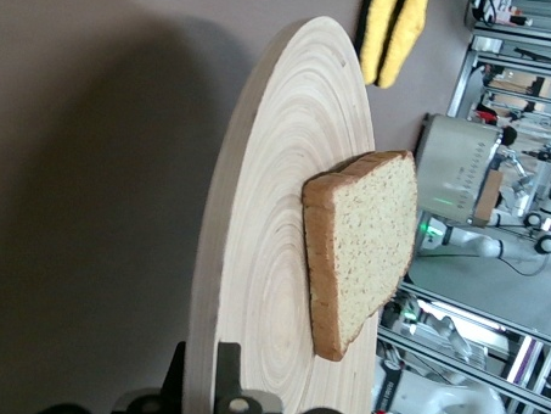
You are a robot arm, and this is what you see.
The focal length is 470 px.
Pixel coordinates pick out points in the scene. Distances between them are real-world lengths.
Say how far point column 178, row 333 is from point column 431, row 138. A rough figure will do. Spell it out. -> one hundred one centimetres
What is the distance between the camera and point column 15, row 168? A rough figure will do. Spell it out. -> sixteen centimetres
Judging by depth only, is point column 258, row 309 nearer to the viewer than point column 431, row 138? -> yes
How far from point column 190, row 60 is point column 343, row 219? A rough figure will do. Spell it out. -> twelve centimetres
